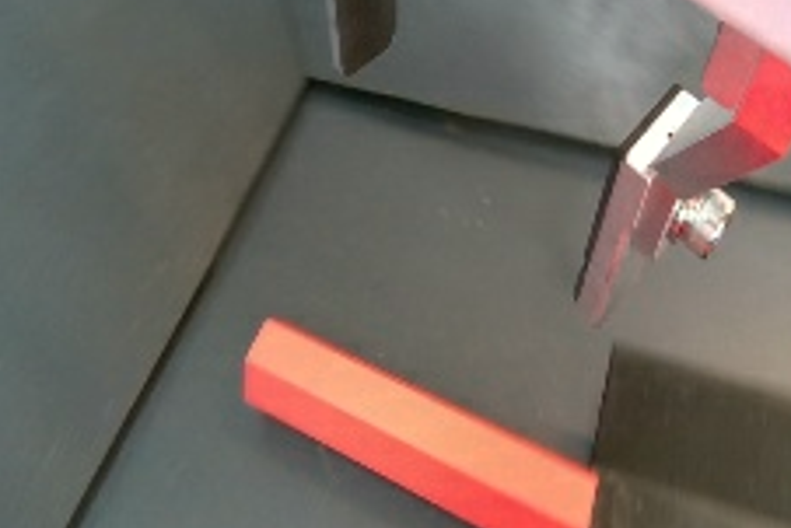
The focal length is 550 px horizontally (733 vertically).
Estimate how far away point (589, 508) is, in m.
0.20
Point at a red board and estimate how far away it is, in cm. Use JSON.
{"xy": [526, 498], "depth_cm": 20.5}
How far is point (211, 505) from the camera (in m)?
0.24
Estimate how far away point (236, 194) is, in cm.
30.8
